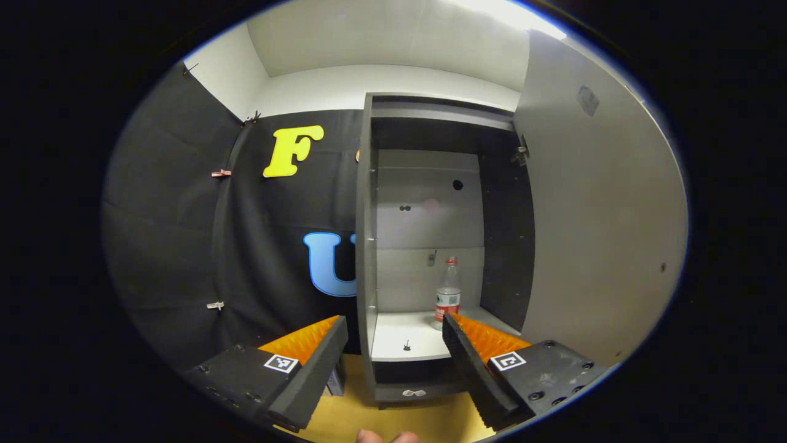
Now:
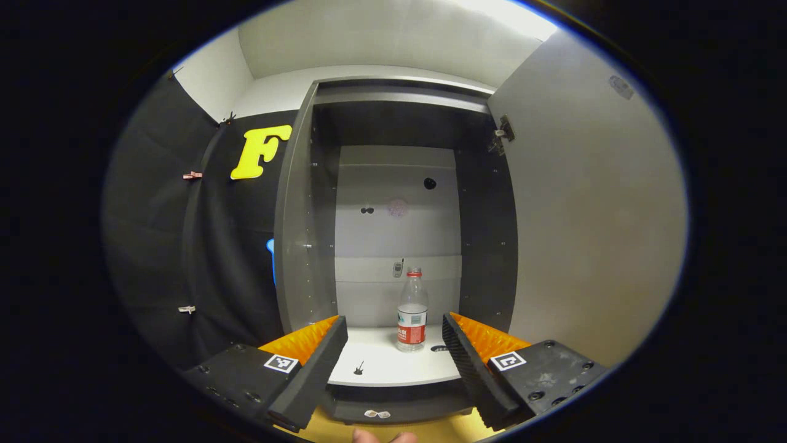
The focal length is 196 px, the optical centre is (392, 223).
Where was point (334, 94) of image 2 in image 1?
[387, 109]
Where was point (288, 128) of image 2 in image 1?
[318, 129]
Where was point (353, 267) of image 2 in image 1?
[392, 258]
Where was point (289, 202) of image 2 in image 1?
[364, 204]
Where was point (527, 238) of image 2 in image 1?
[540, 233]
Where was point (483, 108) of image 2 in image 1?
[509, 126]
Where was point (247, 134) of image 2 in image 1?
[277, 133]
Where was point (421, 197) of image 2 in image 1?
[451, 197]
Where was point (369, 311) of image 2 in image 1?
[406, 297]
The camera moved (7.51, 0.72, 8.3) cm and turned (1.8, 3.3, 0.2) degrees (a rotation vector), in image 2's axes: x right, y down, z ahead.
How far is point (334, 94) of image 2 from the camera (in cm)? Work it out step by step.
Match in image 1: (387, 109)
Lens distortion: too large to triangulate
Depth by eye ≈ 28.7 cm
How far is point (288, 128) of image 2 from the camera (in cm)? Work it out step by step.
Match in image 1: (318, 129)
Lens distortion: too large to triangulate
Depth by eye ≈ 72.7 cm
